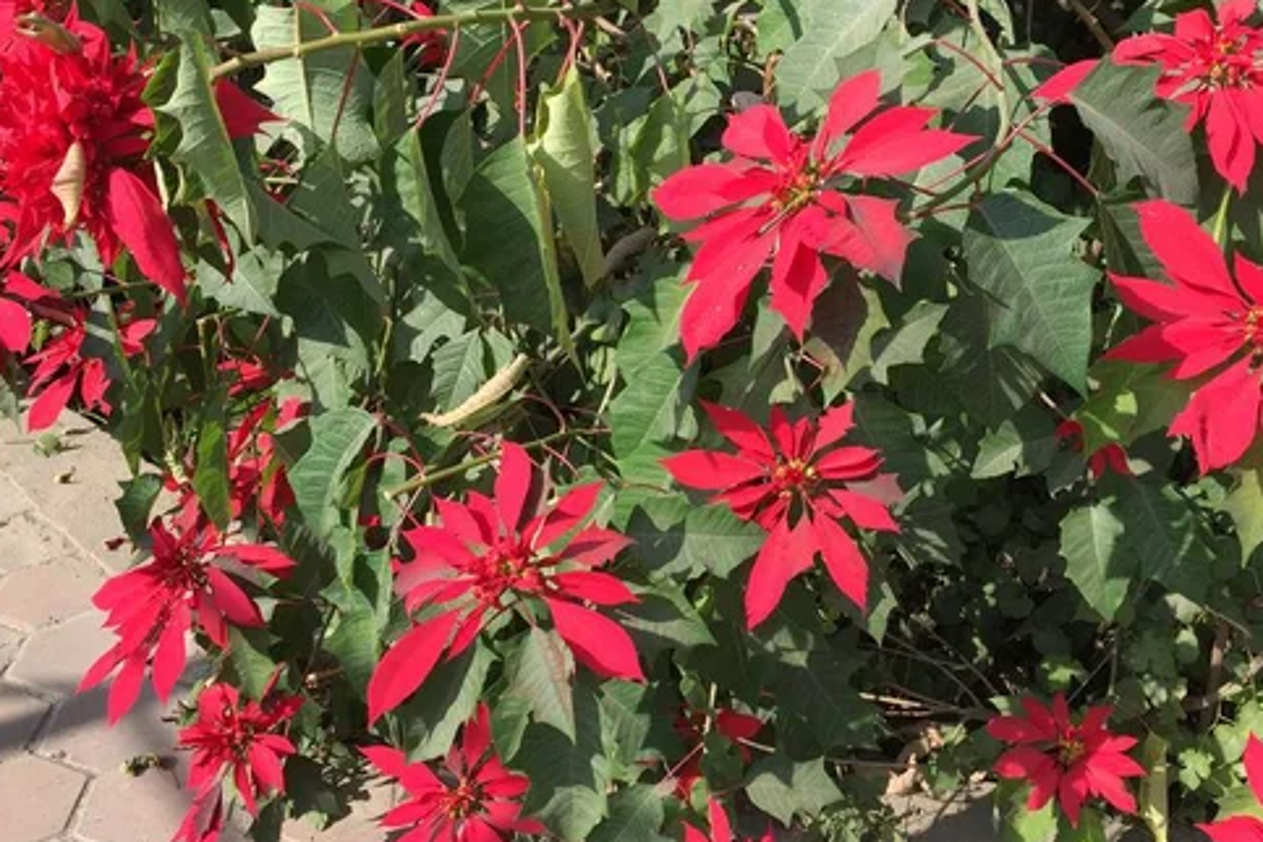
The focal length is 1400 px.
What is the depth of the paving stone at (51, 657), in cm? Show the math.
Edge pixels: (92, 611), (31, 688)
True size ~ 16.7 cm
Size in pixels = sqrt((92 - 31)**2 + (688 - 611)**2) = 98 px
Depth = focal length * true size / size in pixels = 1400 * 16.7 / 98 = 238.6 cm
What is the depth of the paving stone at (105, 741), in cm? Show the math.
Edge pixels: (38, 730), (175, 755)
True size ~ 21.6 cm
Size in pixels = sqrt((175 - 38)**2 + (755 - 730)**2) = 139 px
Depth = focal length * true size / size in pixels = 1400 * 21.6 / 139 = 217.6 cm
